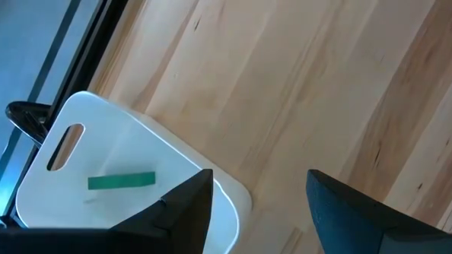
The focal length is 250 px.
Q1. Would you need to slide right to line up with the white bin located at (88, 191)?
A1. No

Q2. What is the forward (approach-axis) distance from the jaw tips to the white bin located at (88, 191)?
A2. Approx. 14.7 centimeters

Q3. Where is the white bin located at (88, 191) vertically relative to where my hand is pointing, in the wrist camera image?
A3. 9.8 centimeters down

